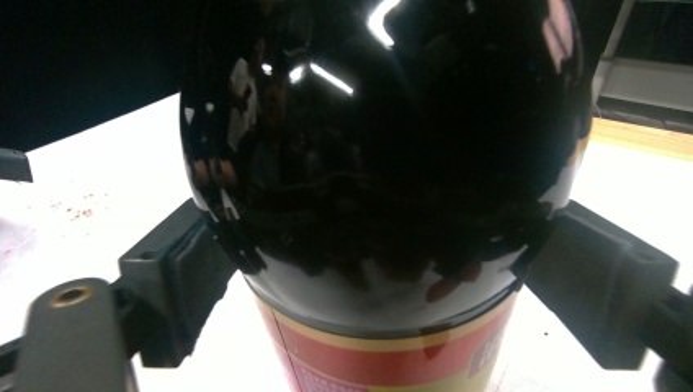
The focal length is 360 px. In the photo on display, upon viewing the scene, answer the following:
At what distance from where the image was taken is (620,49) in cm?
130.6

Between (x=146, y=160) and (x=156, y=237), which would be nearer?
(x=156, y=237)

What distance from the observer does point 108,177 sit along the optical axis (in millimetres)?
348

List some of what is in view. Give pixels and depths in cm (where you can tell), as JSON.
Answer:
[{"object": "white table", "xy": [90, 178], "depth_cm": 34.9}, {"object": "dark glass bottle", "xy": [384, 147]}]

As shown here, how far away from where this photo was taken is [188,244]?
7.5 cm

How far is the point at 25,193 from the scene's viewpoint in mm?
337

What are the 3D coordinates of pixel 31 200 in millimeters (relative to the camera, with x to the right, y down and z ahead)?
(-292, 4, 328)

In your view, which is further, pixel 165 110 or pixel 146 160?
pixel 165 110

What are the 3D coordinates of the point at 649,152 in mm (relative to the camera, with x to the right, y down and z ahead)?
(296, -42, 344)

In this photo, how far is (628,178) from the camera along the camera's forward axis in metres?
0.285

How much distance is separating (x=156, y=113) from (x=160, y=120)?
2.6 centimetres

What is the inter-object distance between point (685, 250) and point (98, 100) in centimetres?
106.3

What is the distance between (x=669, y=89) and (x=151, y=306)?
5.760ft

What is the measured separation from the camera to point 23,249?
27.4 cm

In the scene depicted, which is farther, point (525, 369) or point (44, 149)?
point (44, 149)

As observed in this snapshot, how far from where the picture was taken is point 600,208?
0.260 m

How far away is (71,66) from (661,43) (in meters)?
1.922

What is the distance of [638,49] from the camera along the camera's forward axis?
51.62 inches
